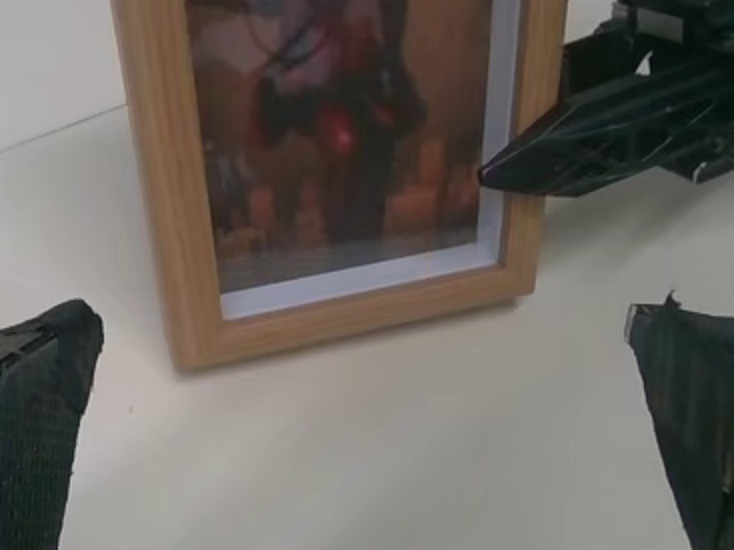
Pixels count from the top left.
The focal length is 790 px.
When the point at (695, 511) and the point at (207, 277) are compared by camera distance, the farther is the point at (207, 277).
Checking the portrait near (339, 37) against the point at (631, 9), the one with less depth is the portrait near (339, 37).
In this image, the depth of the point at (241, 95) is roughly 21 cm.
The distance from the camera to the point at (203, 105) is 20 cm.
